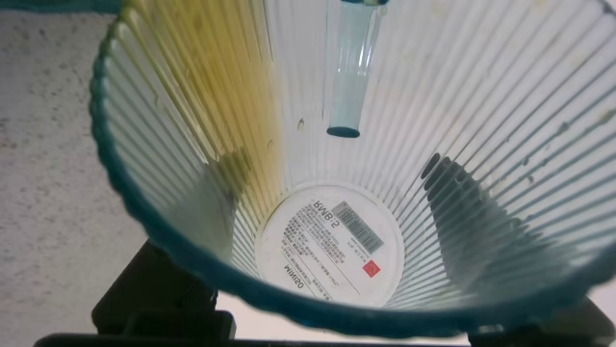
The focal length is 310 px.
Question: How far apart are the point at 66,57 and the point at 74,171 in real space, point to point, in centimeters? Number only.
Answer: 8.9

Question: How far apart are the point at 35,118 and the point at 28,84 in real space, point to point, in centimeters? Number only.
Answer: 2.2

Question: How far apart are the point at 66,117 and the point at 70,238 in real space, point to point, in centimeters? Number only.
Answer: 11.8

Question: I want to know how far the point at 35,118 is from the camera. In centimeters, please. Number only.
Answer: 18.7

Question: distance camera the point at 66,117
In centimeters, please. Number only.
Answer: 20.5

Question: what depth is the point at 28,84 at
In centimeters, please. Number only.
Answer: 17.4

